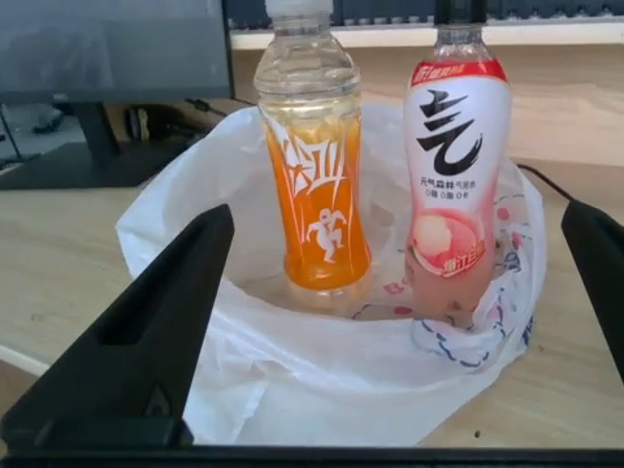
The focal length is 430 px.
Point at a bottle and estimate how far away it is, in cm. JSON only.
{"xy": [456, 103], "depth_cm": 23.6}
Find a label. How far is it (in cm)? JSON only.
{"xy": [315, 148], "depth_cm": 27.0}
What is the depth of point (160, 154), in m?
0.66
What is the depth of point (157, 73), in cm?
57.7
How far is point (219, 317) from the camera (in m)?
0.24
